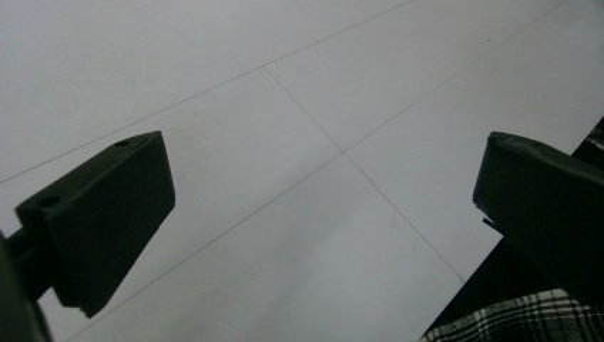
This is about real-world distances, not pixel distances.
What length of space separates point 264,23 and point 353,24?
3.21 inches

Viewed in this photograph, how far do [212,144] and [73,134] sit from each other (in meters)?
0.082

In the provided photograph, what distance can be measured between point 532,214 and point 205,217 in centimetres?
14.9

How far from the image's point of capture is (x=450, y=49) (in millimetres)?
286

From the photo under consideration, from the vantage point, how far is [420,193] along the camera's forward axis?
0.207 m

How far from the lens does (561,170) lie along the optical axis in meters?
0.068

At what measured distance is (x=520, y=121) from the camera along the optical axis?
256 millimetres

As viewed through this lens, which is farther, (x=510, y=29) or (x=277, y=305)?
(x=510, y=29)

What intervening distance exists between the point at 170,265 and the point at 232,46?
0.556ft

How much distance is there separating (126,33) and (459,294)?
0.947 feet

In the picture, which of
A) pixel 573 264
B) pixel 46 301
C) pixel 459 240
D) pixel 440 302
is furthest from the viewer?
pixel 459 240

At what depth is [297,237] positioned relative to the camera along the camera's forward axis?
178 mm

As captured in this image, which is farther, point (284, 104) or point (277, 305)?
point (284, 104)

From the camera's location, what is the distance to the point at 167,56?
226 mm

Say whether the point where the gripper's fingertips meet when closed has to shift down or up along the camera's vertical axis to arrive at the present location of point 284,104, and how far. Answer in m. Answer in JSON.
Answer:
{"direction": "up", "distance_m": 0.043}

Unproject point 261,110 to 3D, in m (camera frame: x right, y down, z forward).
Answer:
(-0.029, -0.043, 0.217)

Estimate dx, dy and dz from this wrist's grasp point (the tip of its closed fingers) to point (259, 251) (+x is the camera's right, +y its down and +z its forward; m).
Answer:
(-0.028, 0.049, 0.063)

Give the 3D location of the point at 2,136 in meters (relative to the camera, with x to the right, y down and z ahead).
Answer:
(-0.172, -0.020, 0.176)

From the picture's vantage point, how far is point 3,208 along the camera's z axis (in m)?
0.158

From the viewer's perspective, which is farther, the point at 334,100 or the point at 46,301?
the point at 334,100

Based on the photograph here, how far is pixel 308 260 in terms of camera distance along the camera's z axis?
173mm

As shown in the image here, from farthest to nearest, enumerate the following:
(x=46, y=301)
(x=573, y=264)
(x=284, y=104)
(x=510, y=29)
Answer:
(x=510, y=29)
(x=284, y=104)
(x=46, y=301)
(x=573, y=264)

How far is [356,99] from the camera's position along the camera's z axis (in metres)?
0.237

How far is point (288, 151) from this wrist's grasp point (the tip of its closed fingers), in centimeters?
9.8

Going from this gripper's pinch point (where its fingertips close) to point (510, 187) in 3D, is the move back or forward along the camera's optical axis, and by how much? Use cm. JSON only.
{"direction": "back", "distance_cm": 2.6}

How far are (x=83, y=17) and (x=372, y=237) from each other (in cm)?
26.2

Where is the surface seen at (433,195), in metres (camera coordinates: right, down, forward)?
(0.088, 0.017, 0.207)
